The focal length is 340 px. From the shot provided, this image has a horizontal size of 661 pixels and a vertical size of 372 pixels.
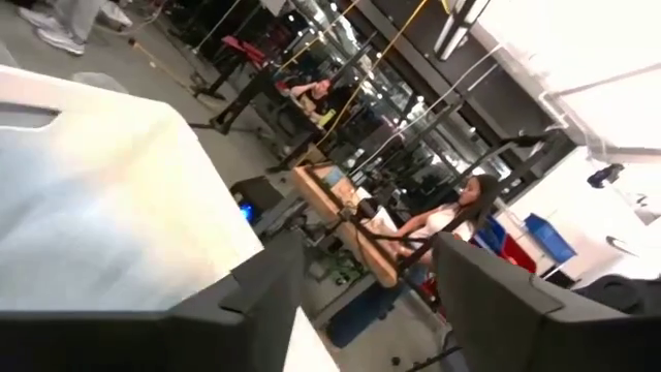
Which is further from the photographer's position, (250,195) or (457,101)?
(457,101)

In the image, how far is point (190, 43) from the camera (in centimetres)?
435.4

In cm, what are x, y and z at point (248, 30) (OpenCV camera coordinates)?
(-109.7, -203.7, 426.5)

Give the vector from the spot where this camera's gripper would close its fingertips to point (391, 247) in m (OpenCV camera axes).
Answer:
(0.301, 0.293, 1.689)

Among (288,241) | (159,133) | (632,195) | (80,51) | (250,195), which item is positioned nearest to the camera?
(288,241)

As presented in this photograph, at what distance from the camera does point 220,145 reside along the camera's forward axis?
307.2cm

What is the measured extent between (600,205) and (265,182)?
12.643ft

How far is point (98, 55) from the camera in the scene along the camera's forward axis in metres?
2.601

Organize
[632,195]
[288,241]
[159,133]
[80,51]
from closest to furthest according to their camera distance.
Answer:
[288,241]
[159,133]
[80,51]
[632,195]

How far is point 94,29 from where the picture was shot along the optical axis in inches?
113.82

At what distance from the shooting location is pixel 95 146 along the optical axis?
0.990 feet

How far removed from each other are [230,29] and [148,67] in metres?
1.511

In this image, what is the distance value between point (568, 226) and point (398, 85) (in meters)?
2.595

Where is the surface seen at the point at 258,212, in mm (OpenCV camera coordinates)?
(-401, 122, 1785)

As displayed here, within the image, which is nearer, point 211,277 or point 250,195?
point 211,277

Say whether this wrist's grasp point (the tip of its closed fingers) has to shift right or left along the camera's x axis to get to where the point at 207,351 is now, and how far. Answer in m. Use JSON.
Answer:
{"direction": "left", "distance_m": 0.027}

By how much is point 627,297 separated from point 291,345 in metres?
0.356

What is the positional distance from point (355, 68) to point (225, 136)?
1.888 m

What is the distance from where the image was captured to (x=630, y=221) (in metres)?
3.624

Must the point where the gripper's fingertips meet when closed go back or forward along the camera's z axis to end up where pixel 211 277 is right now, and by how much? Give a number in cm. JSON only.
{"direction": "forward", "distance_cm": 24.3}

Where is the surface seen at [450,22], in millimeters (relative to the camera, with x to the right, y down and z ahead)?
(976, -1395, 2772)

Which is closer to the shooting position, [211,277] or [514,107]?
[211,277]

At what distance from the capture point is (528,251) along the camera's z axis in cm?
349.1

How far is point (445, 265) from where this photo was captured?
9.0 cm

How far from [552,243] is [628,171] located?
133.3cm

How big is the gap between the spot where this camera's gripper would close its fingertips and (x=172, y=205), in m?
0.298

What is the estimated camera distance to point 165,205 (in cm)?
34.5
